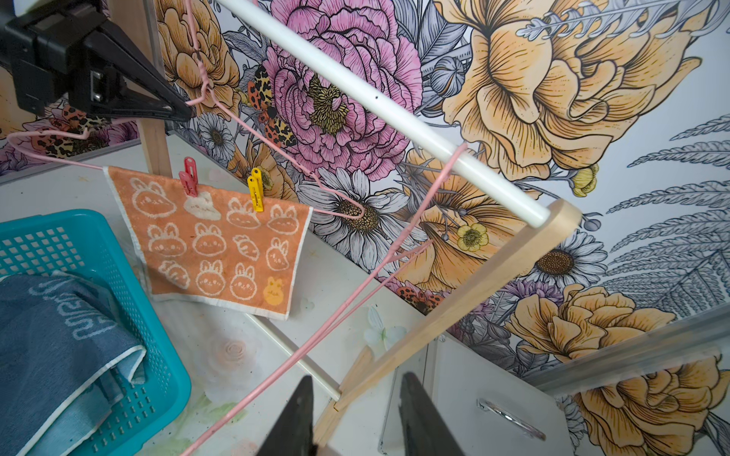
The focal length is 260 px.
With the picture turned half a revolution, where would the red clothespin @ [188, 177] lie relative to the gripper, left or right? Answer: right
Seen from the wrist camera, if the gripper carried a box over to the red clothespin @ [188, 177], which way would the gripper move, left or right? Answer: left
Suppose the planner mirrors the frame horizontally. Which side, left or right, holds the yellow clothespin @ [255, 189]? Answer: right
